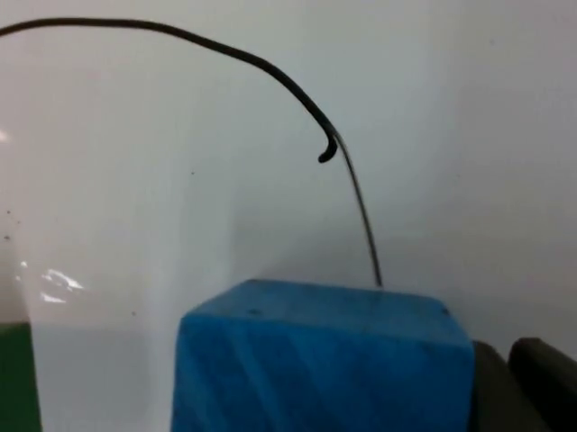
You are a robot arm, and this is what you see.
Input: Point 406,295 — depth? A rough figure will do. Tell me briefly.
Output: That's 6 in.
Input: The blue cube at 325,360 — depth? A rough figure will do. Tell me briefly.
Output: That's 4 in.
Input: Point 79,389 — depth? A rough figure will do. Tell me briefly.
Output: That's 6 in.
Input: Point 41,65 — depth? A rough figure will do. Tell me briefly.
Output: That's 6 in.
Input: Point 47,168 — depth? A rough figure will do. Tell me briefly.
Output: That's 6 in.
Input: Point 302,306 — depth? A rough figure will do. Tell me briefly.
Output: That's 4 in.
Input: What is the depth value of point 131,409? A rough figure will do. Tell me briefly.
Output: Around 6 in.
